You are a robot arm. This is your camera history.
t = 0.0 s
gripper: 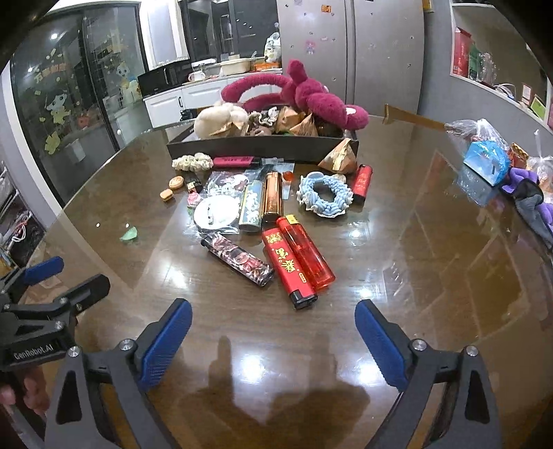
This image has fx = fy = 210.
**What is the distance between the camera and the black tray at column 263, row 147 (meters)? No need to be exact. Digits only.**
0.29

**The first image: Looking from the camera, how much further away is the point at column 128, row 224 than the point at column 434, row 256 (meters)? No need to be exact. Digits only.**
0.07

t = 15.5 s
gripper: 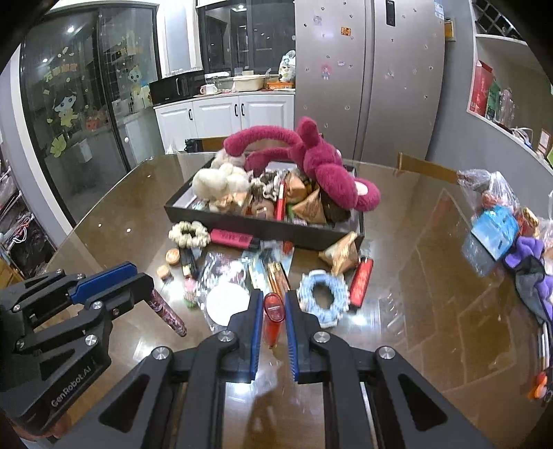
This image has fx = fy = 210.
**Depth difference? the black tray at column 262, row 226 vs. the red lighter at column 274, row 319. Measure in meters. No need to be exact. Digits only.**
0.17

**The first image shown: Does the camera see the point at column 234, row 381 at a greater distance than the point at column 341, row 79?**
No

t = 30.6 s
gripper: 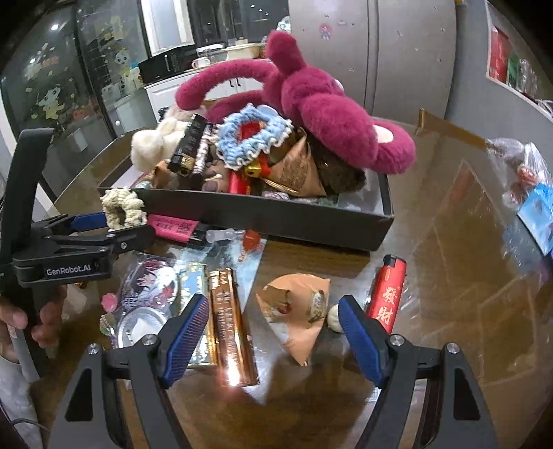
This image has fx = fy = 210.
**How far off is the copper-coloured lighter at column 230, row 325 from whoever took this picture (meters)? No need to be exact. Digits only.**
0.12

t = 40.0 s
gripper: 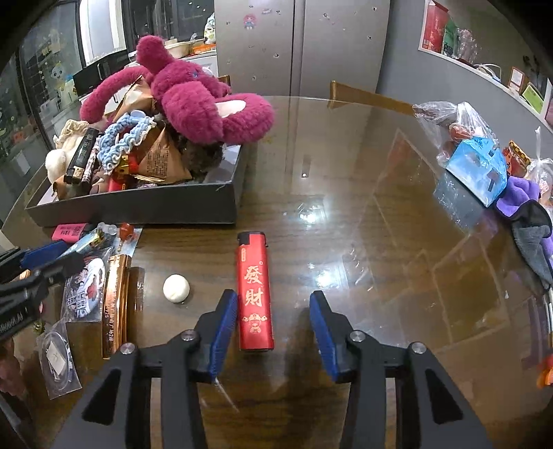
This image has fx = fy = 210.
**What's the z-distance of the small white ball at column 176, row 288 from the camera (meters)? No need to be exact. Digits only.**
0.13

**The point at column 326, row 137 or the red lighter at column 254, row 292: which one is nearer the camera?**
red lighter at column 254, row 292

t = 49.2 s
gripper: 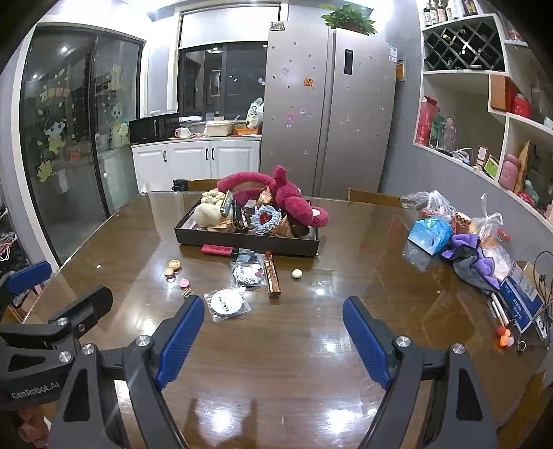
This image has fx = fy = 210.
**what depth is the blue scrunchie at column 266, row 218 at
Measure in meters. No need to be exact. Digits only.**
0.46

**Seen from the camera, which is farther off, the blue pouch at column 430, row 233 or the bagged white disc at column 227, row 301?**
blue pouch

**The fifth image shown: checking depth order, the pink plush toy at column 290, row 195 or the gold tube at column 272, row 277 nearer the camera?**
gold tube

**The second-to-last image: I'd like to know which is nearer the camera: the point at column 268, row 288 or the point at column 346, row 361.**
point at column 346, row 361

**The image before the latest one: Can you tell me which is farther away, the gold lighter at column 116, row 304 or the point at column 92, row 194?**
point at column 92, row 194

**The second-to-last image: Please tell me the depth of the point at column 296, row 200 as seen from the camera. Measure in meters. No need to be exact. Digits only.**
0.18

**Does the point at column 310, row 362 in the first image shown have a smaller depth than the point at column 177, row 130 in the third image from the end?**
Yes

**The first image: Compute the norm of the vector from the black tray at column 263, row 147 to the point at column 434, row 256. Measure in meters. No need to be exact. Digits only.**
0.27

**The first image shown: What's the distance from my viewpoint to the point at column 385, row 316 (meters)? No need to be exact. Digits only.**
0.15

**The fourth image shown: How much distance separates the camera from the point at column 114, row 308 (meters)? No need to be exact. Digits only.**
0.11

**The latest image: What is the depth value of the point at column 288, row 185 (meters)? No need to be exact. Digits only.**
0.48

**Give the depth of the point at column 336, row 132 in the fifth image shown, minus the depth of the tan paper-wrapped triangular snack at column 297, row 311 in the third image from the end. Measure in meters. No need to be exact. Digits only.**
1.15

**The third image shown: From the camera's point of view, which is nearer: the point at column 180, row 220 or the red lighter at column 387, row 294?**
red lighter at column 387, row 294

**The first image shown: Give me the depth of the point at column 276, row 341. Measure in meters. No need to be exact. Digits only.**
0.15

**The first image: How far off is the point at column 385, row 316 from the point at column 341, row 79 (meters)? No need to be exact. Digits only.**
1.34

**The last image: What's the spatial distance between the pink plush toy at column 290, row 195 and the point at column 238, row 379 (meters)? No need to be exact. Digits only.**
0.38

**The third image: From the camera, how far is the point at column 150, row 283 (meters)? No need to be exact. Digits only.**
0.15

